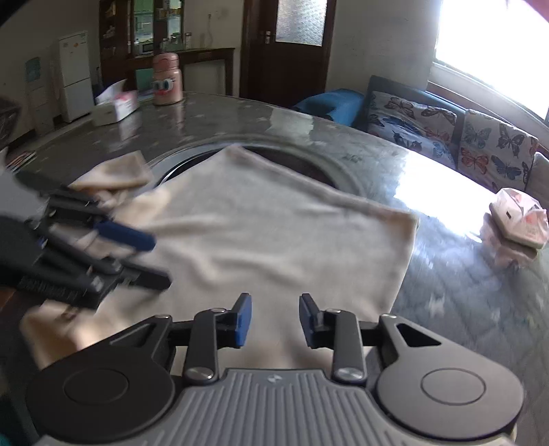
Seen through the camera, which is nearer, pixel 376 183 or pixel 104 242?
pixel 104 242

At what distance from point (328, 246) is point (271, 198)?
0.309 ft

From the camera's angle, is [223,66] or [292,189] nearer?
[292,189]

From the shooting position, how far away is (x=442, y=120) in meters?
1.275

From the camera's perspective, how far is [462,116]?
1209mm

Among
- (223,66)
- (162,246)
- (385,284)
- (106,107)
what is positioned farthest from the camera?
(223,66)

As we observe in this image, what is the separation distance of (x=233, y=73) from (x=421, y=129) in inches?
70.21

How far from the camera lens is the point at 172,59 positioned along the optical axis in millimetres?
519

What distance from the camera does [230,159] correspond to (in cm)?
34.8

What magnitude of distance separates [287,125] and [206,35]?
2.428 metres

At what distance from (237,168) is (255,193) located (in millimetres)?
64

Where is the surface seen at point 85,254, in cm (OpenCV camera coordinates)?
(-11.2, 1.0, 11.9)

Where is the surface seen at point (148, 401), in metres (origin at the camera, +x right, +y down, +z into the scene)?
(-0.028, 0.036, 0.042)

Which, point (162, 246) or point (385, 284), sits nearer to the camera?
point (385, 284)

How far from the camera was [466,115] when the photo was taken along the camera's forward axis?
1.180m

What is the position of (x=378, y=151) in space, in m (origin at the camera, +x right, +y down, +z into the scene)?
(0.195, -0.161, 0.432)

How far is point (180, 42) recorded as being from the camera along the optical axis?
1867 millimetres

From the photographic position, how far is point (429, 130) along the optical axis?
4.359ft

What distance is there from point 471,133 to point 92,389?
1.904 metres

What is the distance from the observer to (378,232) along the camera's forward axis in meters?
0.254

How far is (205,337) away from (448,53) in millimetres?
2824

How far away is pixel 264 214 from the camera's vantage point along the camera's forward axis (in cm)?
26.9

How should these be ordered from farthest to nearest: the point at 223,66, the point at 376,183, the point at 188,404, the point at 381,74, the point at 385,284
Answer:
the point at 223,66, the point at 381,74, the point at 376,183, the point at 385,284, the point at 188,404
